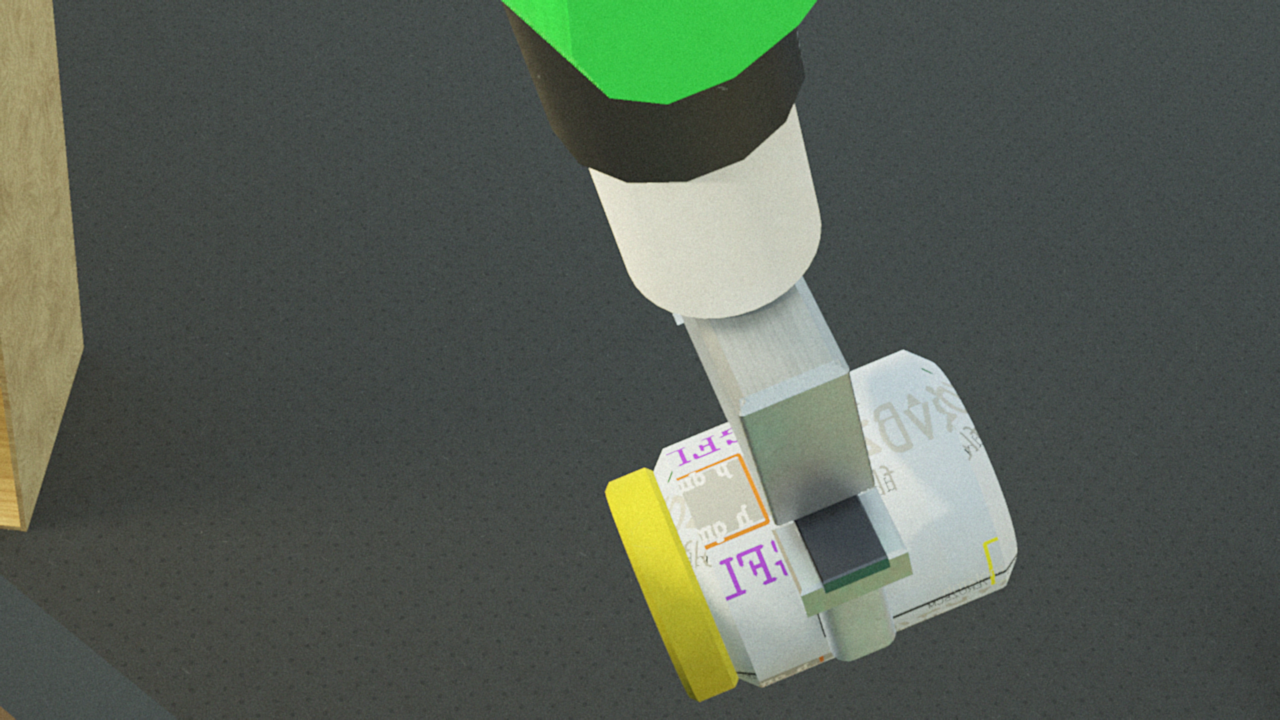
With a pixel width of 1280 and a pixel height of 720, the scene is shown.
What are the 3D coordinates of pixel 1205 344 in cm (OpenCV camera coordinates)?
(65.2, -1.8, 218.3)

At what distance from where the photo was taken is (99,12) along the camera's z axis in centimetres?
231.6

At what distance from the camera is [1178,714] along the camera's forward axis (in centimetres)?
180.4

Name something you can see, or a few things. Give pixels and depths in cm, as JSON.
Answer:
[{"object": "jar", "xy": [738, 567], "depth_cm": 50.9}]

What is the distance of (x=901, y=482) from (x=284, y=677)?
126.6 cm

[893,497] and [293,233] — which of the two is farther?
[293,233]

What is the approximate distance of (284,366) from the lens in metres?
1.95

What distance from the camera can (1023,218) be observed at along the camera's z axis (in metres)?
2.30

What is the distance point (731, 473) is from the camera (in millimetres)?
518

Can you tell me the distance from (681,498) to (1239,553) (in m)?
1.57

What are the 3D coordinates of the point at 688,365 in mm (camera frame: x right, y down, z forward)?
(52, 6, 2037)

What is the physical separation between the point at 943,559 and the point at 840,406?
110mm

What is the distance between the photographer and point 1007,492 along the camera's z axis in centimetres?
197.4

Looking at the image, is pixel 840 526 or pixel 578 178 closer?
pixel 840 526

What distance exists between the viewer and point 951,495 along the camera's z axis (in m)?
0.51

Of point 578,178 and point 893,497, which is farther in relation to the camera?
point 578,178

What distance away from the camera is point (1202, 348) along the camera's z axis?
2.18 m

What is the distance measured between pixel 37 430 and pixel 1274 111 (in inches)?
65.22
